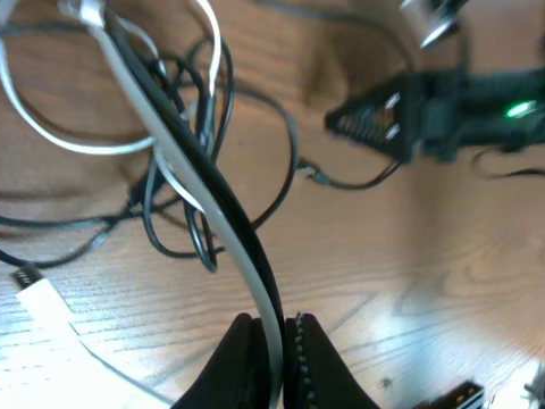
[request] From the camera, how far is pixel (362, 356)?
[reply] The camera is 42.9 centimeters from pixel (362, 356).
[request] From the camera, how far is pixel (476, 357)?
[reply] The camera is 60.8 centimeters from pixel (476, 357).
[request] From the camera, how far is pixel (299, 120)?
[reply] The camera is 34.3 centimeters from pixel (299, 120).
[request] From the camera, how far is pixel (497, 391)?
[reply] The camera is 67.1 centimeters from pixel (497, 391).
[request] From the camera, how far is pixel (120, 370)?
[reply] The camera is 26.7 centimeters from pixel (120, 370).
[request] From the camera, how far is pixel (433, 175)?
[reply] The camera is 48.2 centimeters from pixel (433, 175).
